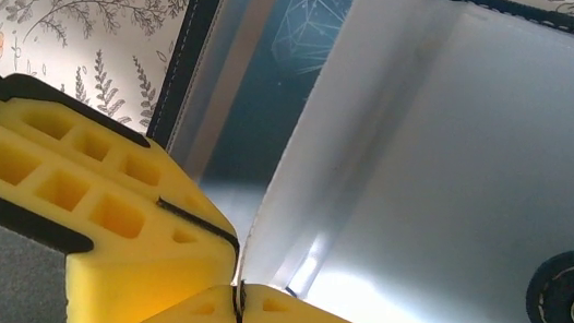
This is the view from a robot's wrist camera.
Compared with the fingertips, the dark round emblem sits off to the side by 7.4 centimetres right.
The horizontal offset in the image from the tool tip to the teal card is 2.4 centimetres right.
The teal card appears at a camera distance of 14.0 centimetres.
